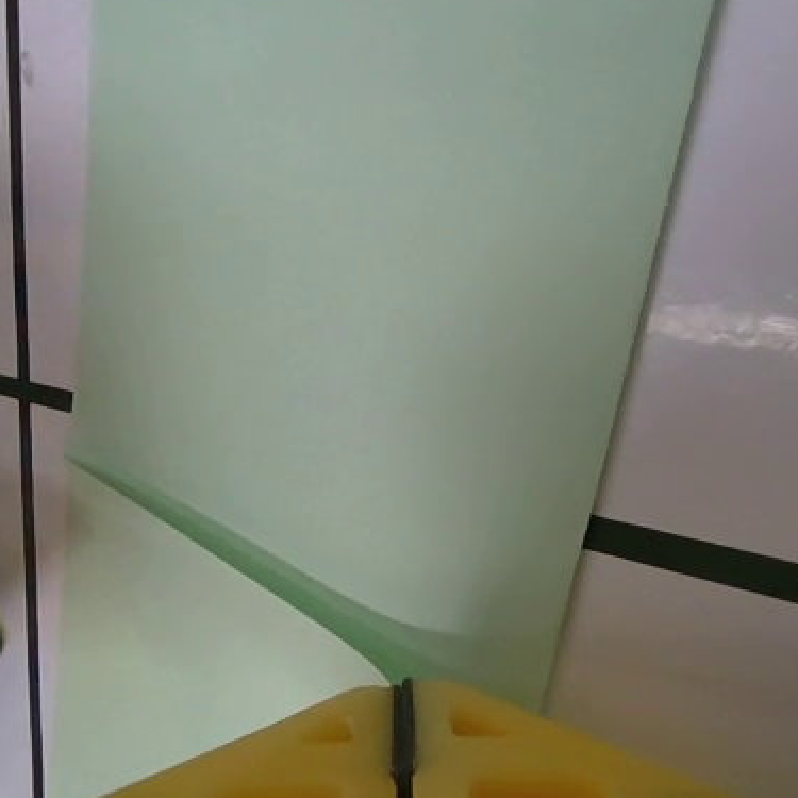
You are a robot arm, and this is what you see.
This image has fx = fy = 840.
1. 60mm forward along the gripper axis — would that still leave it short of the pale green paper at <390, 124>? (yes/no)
no
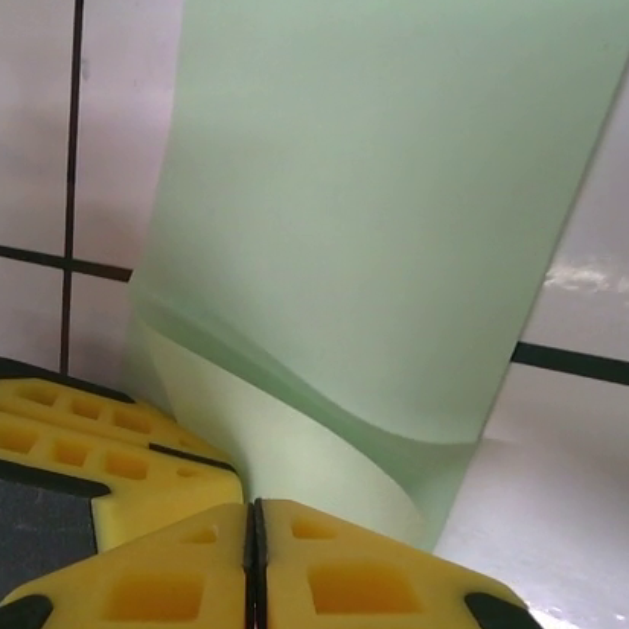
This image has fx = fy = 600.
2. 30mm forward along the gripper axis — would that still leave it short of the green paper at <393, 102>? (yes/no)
yes
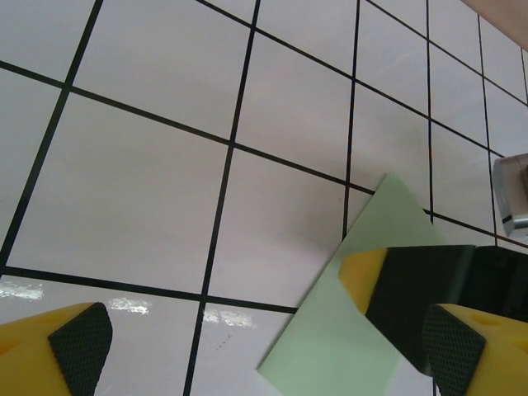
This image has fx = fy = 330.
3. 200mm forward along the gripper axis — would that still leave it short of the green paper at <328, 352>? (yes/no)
no
